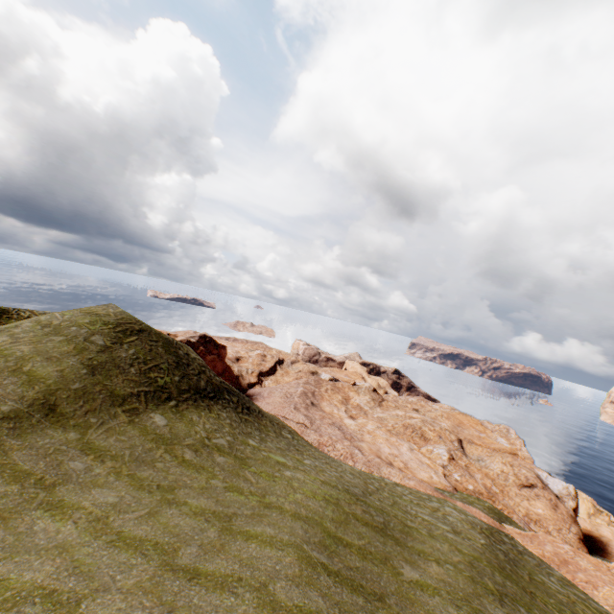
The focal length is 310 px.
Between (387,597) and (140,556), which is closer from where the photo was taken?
(140,556)

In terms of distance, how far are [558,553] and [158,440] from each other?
94.5ft

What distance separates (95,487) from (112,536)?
140 inches

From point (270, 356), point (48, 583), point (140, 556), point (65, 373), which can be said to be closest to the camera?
point (48, 583)

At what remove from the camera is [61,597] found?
6.60 meters

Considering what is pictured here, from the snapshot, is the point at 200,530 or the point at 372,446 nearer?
the point at 200,530

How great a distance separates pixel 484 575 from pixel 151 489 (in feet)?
52.0

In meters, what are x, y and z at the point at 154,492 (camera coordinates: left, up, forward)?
(6.31, -7.70, 12.73)

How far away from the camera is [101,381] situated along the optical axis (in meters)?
18.7

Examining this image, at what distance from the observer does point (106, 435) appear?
15742 millimetres

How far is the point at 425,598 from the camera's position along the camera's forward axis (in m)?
10.8

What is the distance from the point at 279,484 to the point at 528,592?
1312 cm

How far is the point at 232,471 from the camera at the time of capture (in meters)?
16.7

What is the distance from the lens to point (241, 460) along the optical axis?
18.5 m

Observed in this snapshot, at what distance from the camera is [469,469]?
36625mm

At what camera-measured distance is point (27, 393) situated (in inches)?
619

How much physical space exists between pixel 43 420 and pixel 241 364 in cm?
5051

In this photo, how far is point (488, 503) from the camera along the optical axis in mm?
31281

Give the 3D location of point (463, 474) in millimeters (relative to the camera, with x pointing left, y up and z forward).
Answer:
(-17819, -19018, 34875)

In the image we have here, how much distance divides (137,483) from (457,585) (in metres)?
13.9

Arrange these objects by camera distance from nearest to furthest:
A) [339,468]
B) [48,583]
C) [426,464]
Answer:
1. [48,583]
2. [339,468]
3. [426,464]

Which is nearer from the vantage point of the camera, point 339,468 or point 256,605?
point 256,605

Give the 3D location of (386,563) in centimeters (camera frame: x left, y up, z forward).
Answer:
(-320, -1038, 1242)
